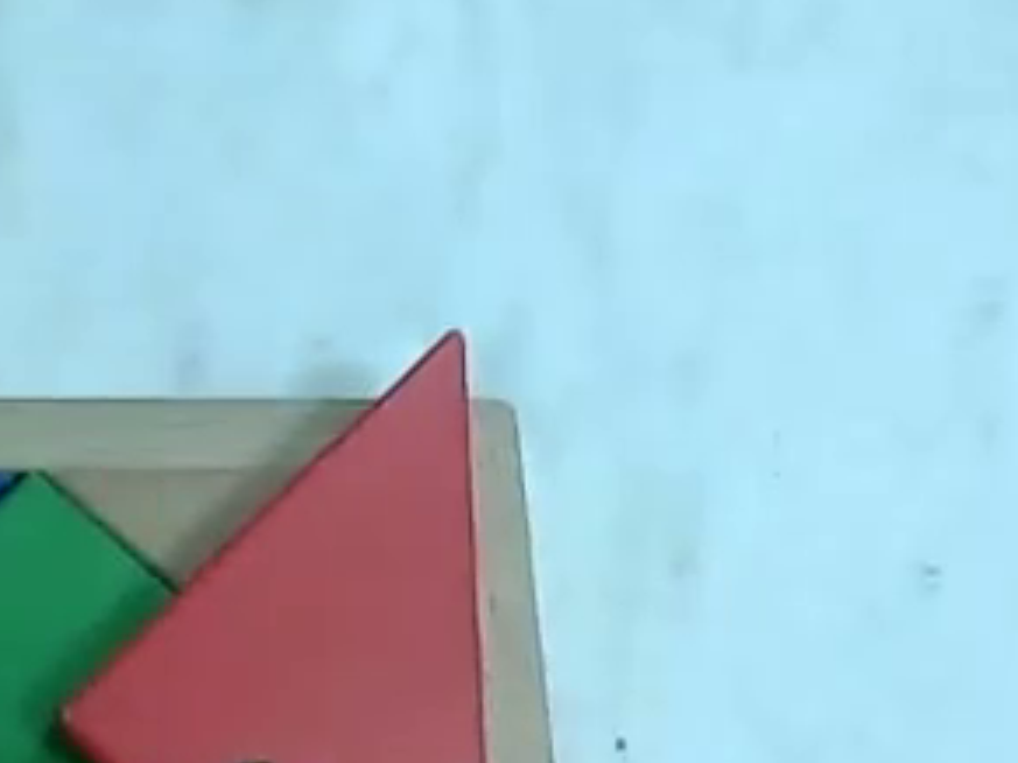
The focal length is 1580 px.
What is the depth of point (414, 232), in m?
0.211
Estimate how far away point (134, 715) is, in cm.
18.5
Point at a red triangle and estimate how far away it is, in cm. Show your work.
Position in the image: (320, 645)
Endpoints: (250, 523), (485, 758)
Size in pixels = √((485 - 250)² + (758 - 523)²) = 332 px
Physical size ≈ 4.0 cm
Depth = focal length · physical size / size in pixels = 1580 · 4.0 / 332 = 19.0 cm
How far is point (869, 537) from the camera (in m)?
0.206
